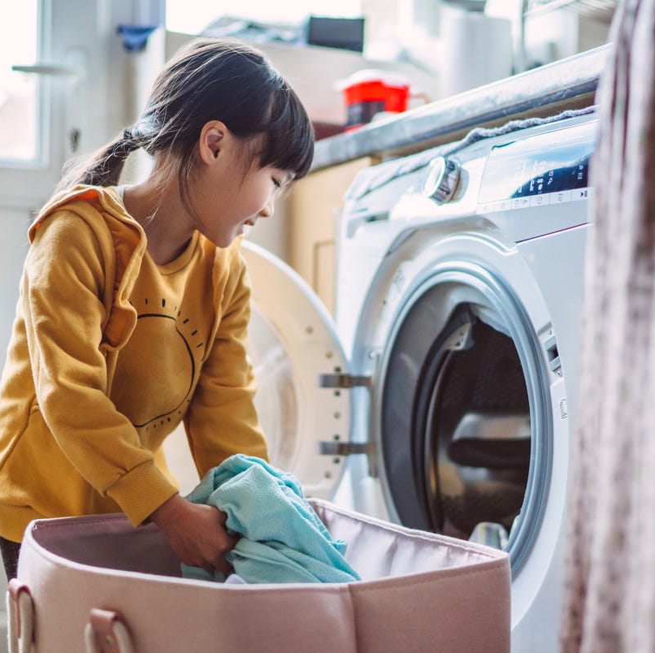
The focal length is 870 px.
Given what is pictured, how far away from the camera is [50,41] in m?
1.83

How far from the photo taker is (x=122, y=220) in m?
1.00

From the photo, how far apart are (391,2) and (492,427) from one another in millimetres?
1482

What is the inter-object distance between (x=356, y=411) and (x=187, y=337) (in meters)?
0.33

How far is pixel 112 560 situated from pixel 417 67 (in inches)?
60.0

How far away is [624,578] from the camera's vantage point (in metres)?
0.47

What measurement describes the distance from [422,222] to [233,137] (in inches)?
11.1

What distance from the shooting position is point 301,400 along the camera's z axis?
52.8 inches

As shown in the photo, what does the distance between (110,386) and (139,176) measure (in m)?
0.75

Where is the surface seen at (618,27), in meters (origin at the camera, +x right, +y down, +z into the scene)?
(0.18, -0.19, 0.55)

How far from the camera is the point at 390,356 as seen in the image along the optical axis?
129 centimetres

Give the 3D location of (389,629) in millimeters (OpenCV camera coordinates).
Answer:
(51, 248, 707)

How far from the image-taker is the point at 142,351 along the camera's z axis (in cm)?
109

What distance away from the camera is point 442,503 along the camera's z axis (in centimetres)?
126

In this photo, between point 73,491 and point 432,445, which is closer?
point 73,491

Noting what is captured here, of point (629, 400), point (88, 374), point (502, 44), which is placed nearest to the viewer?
point (629, 400)

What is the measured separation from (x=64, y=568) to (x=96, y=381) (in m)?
0.27

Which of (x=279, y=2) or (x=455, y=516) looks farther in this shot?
(x=279, y=2)

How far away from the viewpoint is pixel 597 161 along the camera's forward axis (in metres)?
0.55

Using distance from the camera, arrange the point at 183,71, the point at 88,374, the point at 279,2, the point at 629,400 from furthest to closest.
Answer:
the point at 279,2, the point at 183,71, the point at 88,374, the point at 629,400

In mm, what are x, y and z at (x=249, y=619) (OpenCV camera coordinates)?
(-58, 216, 639)

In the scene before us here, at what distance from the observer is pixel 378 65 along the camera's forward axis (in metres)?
2.06
